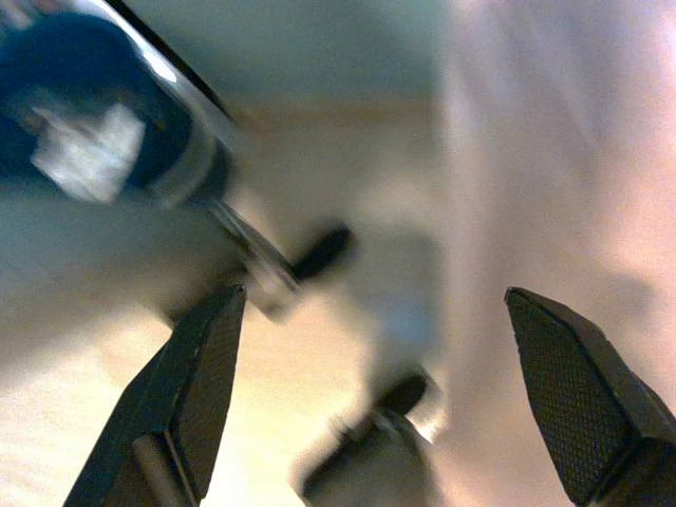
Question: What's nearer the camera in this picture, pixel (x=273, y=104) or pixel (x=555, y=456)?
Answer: pixel (x=555, y=456)

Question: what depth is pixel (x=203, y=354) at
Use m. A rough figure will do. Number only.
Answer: 0.08

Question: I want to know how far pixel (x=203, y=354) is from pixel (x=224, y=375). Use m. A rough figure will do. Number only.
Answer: 0.01

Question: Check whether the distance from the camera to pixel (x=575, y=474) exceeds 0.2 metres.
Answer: no

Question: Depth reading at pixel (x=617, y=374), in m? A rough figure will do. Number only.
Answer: 0.08

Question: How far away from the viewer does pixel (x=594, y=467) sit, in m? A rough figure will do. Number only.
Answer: 0.08

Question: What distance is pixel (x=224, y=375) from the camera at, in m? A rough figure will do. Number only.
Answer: 0.09

